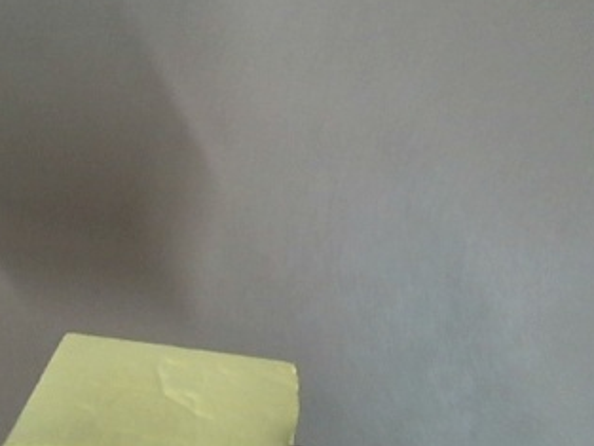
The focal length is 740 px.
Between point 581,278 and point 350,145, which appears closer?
point 350,145

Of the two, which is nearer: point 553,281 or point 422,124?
point 422,124

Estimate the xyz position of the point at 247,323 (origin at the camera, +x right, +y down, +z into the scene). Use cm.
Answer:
(-1.9, 3.8, 27.4)

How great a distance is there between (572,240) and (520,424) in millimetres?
76

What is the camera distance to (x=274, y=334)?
0.277m

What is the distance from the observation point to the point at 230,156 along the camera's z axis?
0.254 metres

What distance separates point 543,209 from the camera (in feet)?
0.891

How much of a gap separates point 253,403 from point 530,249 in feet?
0.493

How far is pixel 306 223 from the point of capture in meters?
0.264

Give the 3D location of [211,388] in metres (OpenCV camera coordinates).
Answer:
(-0.019, 0.037, 0.164)

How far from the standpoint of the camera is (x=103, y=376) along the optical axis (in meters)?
0.159

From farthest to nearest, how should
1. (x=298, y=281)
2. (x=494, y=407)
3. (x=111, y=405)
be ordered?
(x=494, y=407) → (x=298, y=281) → (x=111, y=405)

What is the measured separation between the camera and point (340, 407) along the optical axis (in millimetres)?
289

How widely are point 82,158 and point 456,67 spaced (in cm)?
13.0

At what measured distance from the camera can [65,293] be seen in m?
0.263

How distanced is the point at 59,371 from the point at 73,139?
11.1cm

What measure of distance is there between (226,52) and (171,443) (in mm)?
144

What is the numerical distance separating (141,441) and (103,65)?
0.144 metres

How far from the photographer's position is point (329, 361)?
0.282 m

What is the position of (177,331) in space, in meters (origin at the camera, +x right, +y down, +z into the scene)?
(-0.045, 0.041, 0.272)

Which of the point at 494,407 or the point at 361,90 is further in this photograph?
the point at 494,407

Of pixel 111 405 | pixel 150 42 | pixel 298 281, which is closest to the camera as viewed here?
pixel 111 405

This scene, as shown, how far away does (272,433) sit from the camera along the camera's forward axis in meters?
0.150
